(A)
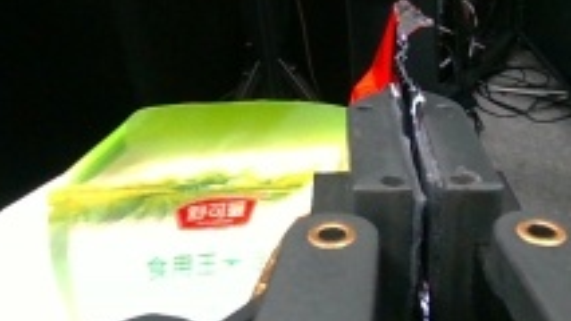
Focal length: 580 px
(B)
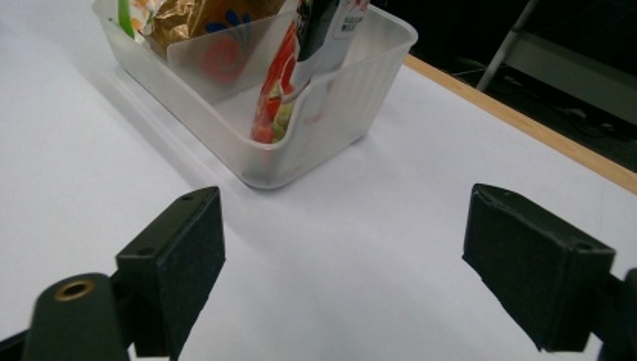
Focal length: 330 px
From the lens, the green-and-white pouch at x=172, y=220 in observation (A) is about 29.8 cm away.
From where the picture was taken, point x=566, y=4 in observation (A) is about 157.8 cm away.
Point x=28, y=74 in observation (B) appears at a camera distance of 27.4 cm.
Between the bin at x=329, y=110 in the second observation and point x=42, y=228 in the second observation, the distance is 18.2 cm.
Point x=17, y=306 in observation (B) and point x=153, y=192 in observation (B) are 8.8 cm apart.
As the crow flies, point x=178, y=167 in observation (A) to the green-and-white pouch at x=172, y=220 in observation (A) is 3.3 cm.
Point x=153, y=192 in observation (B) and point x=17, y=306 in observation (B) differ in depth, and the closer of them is point x=17, y=306 in observation (B).
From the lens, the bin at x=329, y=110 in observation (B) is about 20.2 cm away.
